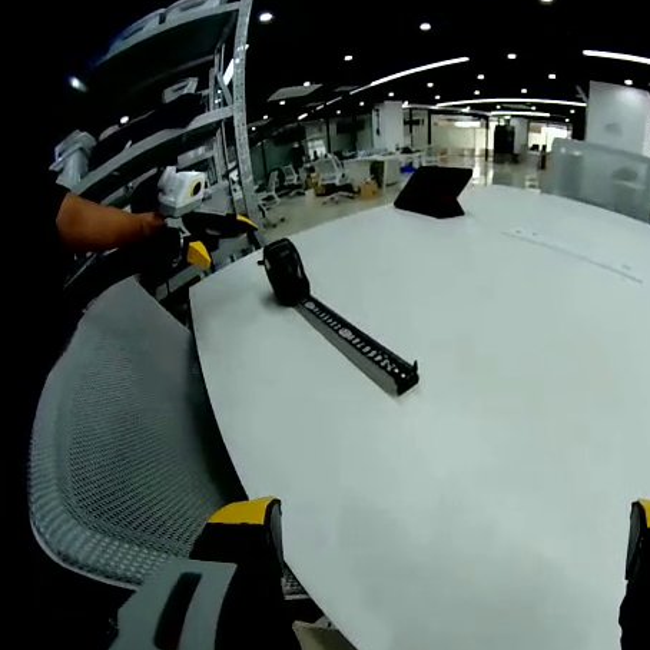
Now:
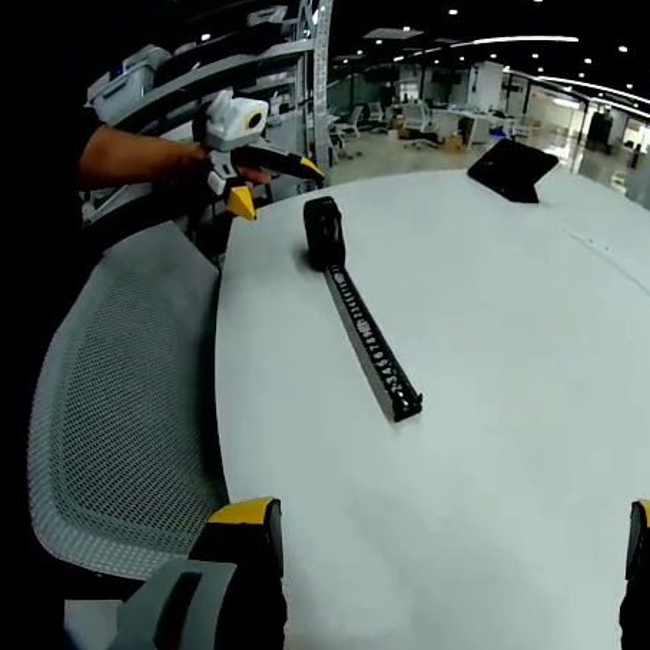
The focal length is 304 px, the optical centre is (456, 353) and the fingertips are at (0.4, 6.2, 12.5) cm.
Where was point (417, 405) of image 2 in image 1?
[414, 374]
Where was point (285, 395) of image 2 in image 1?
[286, 402]
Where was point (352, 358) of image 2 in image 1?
[341, 359]
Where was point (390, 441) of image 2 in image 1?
[394, 412]
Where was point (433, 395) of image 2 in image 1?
[423, 368]
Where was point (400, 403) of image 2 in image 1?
[399, 377]
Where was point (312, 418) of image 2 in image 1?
[317, 413]
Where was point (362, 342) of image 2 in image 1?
[349, 344]
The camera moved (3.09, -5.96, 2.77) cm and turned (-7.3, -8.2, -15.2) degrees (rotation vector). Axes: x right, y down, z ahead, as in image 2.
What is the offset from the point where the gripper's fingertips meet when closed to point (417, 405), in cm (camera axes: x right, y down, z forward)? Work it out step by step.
Match in image 1: (414, 374)
Lens distortion: small
Without the rotation = (414, 374) rotated by (7.3, 8.2, 15.2) degrees = (458, 330)
Disparity in y = 330 − 405 = -75 px
Pixels from centre = 330 − 353 = -23 px
Depth = (focal length × move down − pixels from centre × move ahead) / disparity = (304 × (-5.96) − (-23) × 2.77) / (-75) = (-1811.84 − (-63.71)) / (-75) = -1748.13 / (-75) = 23.3 cm
Right of the camera ≈ -3.1 cm
Down from the camera ≈ 4.1 cm
From the fingertips = (right, down, depth) − fingertips = (-3.1, 4.1, 23.3) − (0.4, 6.2, 12.5) = (-3.5, -2.1, 10.8) cm
If I closed now, would that point be between the fingertips? no
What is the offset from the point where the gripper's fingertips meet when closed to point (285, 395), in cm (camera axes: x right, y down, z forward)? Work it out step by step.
Match in image 1: (286, 402)
Lens distortion: large, but it has little effect on this depth
Without the rotation = (286, 402) rotated by (7.3, 8.2, 15.2) degrees = (338, 324)
Disparity in y = 324 − 395 = -71 px
Pixels from centre = 324 − 353 = -29 px
Depth = (focal length × move down − pixels from centre × move ahead) / disparity = (304 × (-5.96) − (-29) × 2.77) / (-71) = (-1811.84 − (-80.33)) / (-71) = -1731.51 / (-71) = 24.4 cm
Right of the camera ≈ -15.6 cm
Down from the camera ≈ 3.9 cm
From the fingertips = (right, down, depth) − fingertips = (-15.6, 3.9, 24.4) − (0.4, 6.2, 12.5) = (-16.0, -2.3, 11.9) cm
If I closed now, would that point be between the fingertips? no
